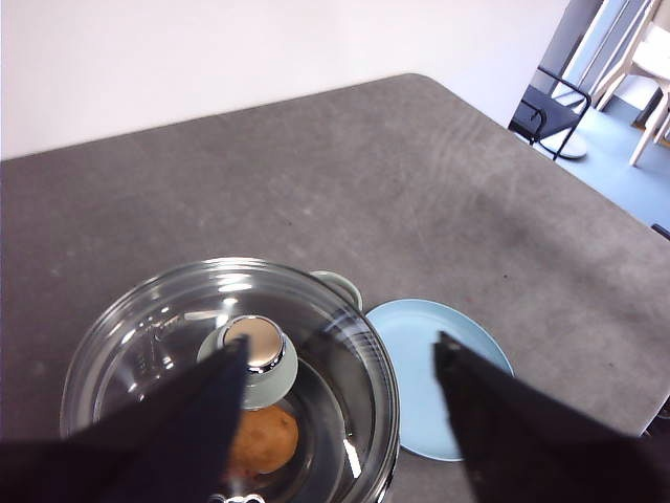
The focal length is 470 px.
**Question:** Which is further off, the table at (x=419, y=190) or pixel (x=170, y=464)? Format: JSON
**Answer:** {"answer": "table at (x=419, y=190)"}

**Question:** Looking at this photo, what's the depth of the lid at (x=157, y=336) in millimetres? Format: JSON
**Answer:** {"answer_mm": 396}

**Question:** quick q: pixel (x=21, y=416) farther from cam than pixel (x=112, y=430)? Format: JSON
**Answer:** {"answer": true}

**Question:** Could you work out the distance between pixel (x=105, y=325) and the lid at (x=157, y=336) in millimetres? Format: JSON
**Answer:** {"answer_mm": 41}

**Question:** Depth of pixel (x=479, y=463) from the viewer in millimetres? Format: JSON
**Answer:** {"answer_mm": 103}

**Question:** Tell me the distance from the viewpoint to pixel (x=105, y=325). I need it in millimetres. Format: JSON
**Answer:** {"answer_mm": 377}

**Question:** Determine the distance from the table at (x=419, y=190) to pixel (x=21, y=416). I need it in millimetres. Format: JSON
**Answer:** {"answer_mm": 634}

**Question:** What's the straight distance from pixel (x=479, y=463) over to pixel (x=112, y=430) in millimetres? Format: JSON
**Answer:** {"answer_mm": 74}

